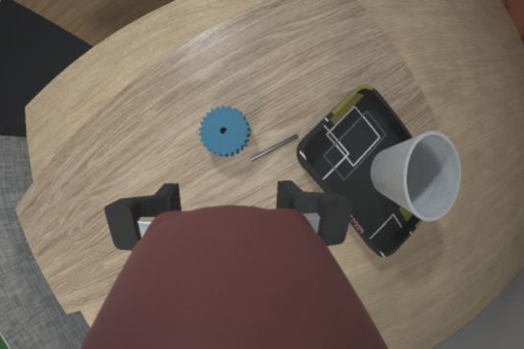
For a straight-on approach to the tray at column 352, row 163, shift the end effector 129 mm right and 10 mm up.
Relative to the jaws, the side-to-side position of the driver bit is 46 mm right.
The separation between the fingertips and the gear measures 74 mm.
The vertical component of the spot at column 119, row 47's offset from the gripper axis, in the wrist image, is 153 mm up.
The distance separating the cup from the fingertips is 196 mm.
